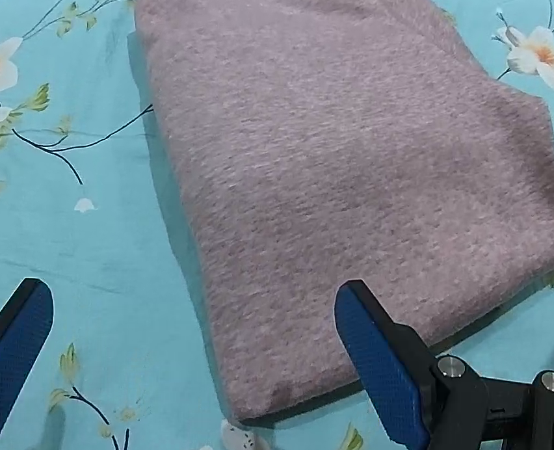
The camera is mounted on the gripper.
[request] How far is the point at (377, 69) from me, looking through this camera?
[reply] 23.5cm
[request] Of the point at (320, 17) and the point at (372, 211), which is a longer way from the camera?
[reply] the point at (320, 17)
[request] How far off is the point at (121, 379) from whoever took this picture?
[reply] 17.7cm
[request] From the camera, how far is the point at (362, 428)?
[reply] 17.2cm
[request] How far away from the viewer does the point at (331, 421) sit?
[reply] 17.4cm
[request] what depth is the point at (133, 93) at
[reply] 27.5cm
